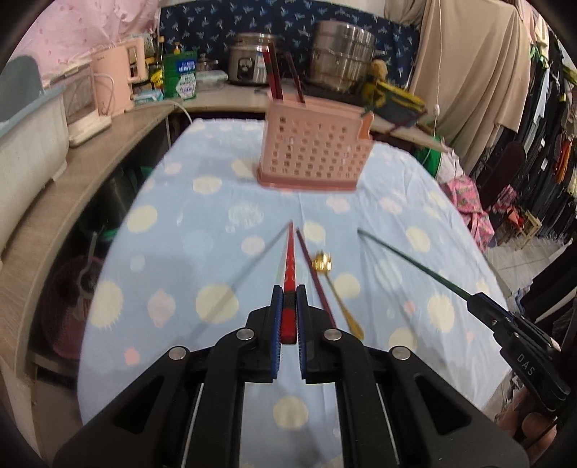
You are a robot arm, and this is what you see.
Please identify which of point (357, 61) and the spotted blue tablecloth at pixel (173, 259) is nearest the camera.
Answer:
The spotted blue tablecloth at pixel (173, 259) is nearer the lens.
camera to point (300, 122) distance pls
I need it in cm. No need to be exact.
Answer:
28 centimetres or so.
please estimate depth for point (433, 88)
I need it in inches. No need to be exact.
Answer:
34 inches.
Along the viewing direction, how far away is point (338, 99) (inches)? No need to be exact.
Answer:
About 31 inches from the camera.
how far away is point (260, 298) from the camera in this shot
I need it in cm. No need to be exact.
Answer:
Roughly 24 centimetres from the viewpoint.
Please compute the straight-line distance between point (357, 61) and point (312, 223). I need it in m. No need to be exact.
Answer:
About 0.80 metres apart.
